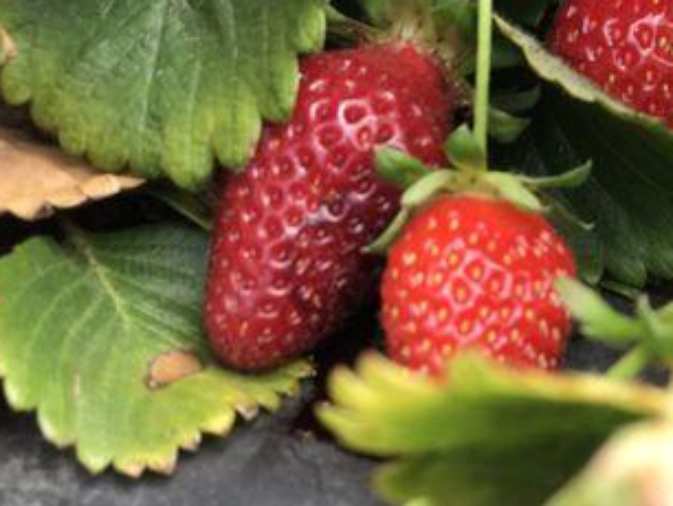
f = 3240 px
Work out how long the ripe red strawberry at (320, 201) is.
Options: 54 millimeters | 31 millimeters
54 millimeters
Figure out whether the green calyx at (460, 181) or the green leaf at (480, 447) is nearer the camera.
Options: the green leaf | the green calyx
the green leaf
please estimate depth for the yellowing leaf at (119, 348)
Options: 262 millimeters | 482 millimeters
482 millimeters
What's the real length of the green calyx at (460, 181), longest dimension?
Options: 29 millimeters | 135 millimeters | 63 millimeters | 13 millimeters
29 millimeters
